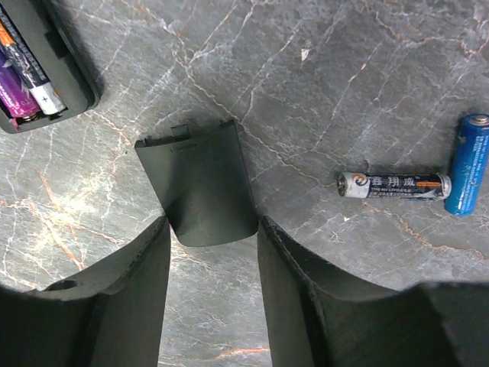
how far is the bright blue battery at <479, 128> away from the gripper tips -> 10.5 centimeters.
How far must the fingertips go to be at the black-orange battery at <427, 187>? -> 8.7 centimeters.
